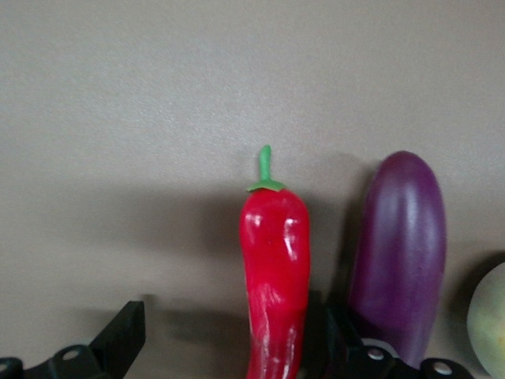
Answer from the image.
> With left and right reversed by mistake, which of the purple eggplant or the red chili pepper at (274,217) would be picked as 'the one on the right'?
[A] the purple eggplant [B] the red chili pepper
[B]
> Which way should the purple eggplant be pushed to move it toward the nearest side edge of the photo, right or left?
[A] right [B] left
[A]
